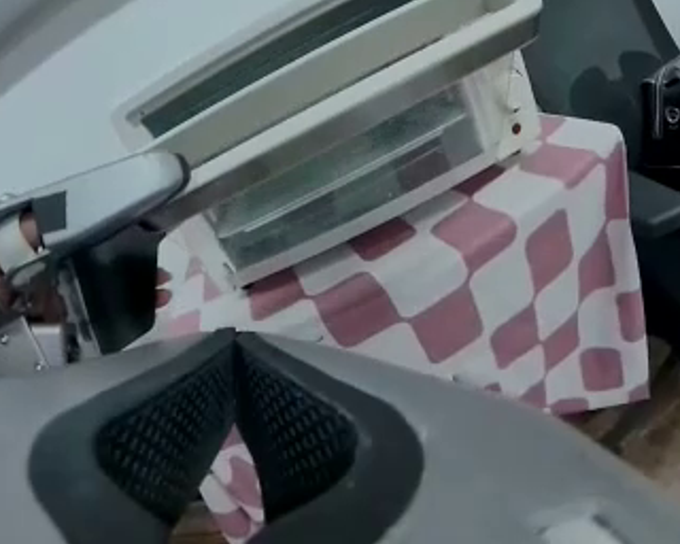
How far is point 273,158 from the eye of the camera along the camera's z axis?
5.84 inches

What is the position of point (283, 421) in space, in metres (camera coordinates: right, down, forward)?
(-0.014, 0.043, 0.091)

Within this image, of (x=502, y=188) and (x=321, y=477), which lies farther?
(x=502, y=188)

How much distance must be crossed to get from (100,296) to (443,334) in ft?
1.017

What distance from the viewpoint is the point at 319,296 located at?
340mm

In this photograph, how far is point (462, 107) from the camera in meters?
0.318

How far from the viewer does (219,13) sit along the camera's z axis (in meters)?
0.571

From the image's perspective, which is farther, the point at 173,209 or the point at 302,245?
the point at 302,245

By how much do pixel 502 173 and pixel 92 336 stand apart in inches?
16.44

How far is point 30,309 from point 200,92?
24.4 cm

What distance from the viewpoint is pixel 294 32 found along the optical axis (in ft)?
0.796

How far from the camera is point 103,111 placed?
1.984 ft

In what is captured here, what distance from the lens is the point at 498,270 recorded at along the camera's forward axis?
329 mm

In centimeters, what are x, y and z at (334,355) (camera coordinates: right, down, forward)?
(-0.1, 2.5, 10.2)

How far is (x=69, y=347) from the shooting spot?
0.411ft

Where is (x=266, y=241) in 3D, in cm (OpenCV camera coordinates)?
(-8.1, -3.3, 35.8)

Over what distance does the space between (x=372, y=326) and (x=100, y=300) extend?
234 millimetres

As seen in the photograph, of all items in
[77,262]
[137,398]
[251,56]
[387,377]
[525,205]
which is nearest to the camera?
[137,398]

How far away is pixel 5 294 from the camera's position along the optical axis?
95 mm

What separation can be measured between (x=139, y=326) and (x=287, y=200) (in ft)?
0.700

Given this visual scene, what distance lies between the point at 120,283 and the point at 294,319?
0.189 metres

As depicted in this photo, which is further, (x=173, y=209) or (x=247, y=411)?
(x=173, y=209)

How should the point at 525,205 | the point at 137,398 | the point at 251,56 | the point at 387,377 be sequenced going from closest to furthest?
the point at 137,398 → the point at 387,377 → the point at 251,56 → the point at 525,205
